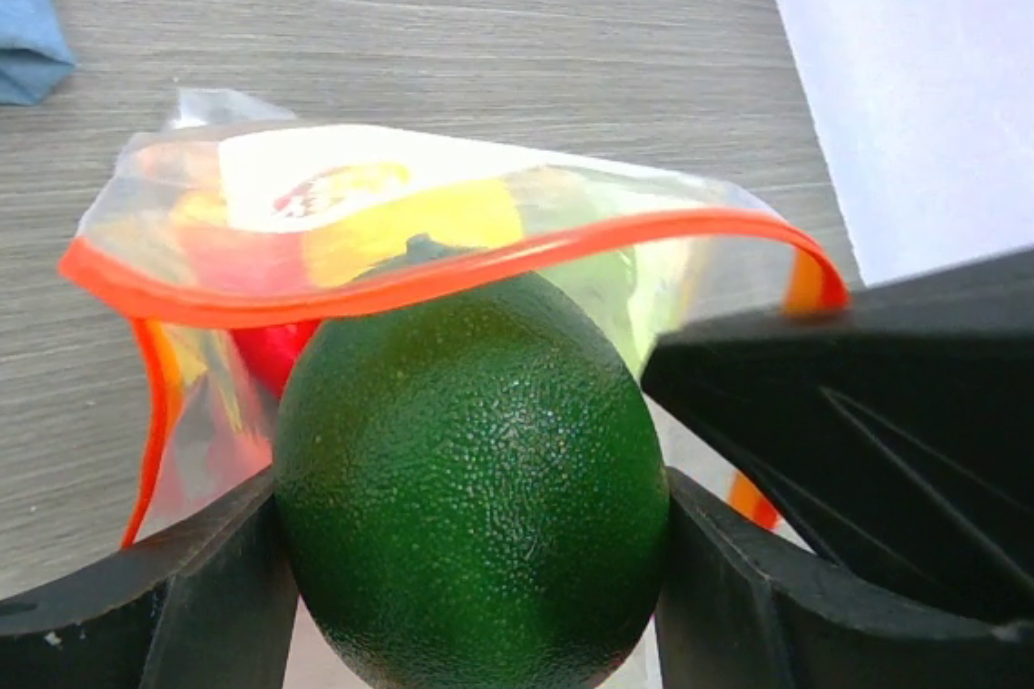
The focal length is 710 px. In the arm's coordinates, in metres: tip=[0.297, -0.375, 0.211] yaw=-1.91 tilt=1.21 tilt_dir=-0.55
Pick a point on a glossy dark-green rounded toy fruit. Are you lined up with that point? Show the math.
Glossy dark-green rounded toy fruit: pixel (472, 508)
Where the gripper would land if lowered straight down: (470, 481)
Gap right in the image: about -0.022 m
Gap up in the image: about -0.012 m
Image right, in the arm's axes = (cos(yaw), sin(yaw)) = (cos(-1.91), sin(-1.91)) = (-0.333, -0.943)
Image up, in the arm's axes = (-sin(yaw), cos(yaw)) = (0.943, -0.333)
Move = gap right * image right + gap up * image up = -0.022 * (-0.333, -0.943) + (-0.012) * (0.943, -0.333) = (-0.004, 0.025) m
New position = tip + move = (0.297, -0.375) + (-0.004, 0.025) = (0.293, -0.350) m
Distance to move = sqrt((-0.004)^2 + 0.025^2) = 0.025 m
Lined up (within 0.02 m)? 0.025 >= 0.02, so no
